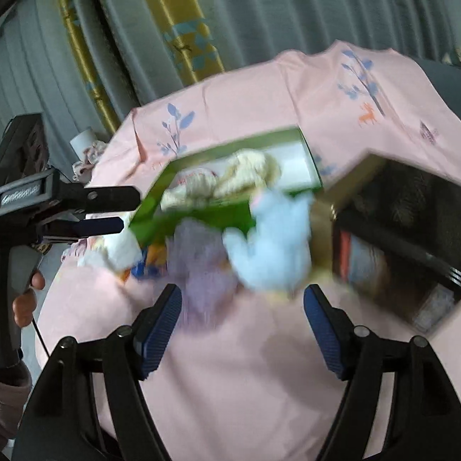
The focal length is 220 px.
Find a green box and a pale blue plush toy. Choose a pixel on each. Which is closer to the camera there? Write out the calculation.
Green box: at (288, 146), depth ≈ 38.3 cm
Pale blue plush toy: at (274, 260), depth ≈ 17.7 cm
Depths: 17.7 < 38.3
Answer: pale blue plush toy
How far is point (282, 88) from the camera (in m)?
0.497
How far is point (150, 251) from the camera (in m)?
0.298
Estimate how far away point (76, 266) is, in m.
0.382
